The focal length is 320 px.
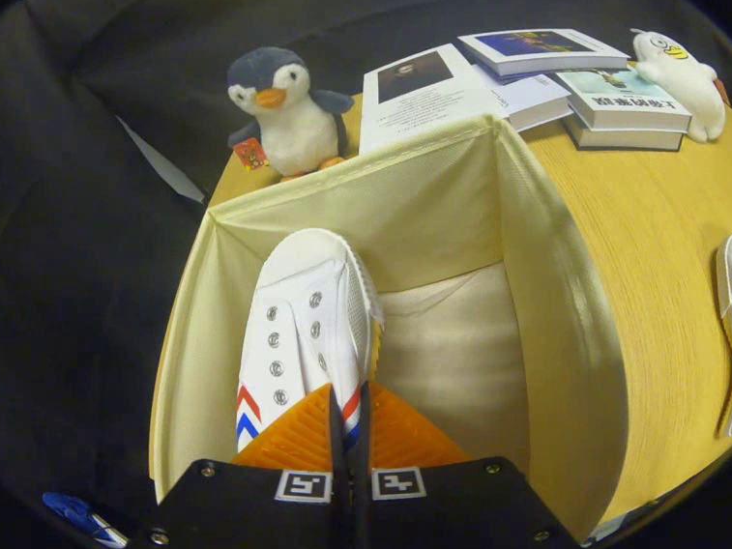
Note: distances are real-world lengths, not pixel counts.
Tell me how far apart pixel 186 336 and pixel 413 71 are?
47.4 cm

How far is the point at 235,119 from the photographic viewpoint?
679mm

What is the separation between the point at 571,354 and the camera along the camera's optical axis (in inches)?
3.96

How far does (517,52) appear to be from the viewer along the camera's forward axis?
0.932ft

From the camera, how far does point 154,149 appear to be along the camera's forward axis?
29.11 inches

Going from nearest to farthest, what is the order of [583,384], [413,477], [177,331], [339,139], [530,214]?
[413,477], [583,384], [530,214], [177,331], [339,139]

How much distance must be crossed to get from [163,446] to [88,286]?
672 millimetres

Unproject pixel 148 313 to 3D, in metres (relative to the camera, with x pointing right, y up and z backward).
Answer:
(-0.553, -0.121, -0.670)

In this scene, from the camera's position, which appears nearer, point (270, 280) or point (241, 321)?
point (270, 280)

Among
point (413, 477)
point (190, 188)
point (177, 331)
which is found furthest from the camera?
point (190, 188)

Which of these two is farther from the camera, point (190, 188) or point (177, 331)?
point (190, 188)

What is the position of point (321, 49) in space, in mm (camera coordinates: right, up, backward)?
(-87, 551, -510)

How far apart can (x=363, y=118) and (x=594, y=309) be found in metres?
0.38

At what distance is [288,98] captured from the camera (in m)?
0.31

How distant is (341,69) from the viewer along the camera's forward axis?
559mm

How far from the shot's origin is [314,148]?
391 mm

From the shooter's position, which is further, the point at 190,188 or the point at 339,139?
the point at 190,188

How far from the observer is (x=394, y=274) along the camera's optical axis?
26.4cm

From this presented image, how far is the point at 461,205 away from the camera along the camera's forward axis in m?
0.19

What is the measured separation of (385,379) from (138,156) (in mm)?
899

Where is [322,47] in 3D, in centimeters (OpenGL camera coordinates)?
(-8.5, 55.3, -50.5)

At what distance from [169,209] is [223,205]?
75.6 centimetres

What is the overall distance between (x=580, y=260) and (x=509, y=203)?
8.3cm
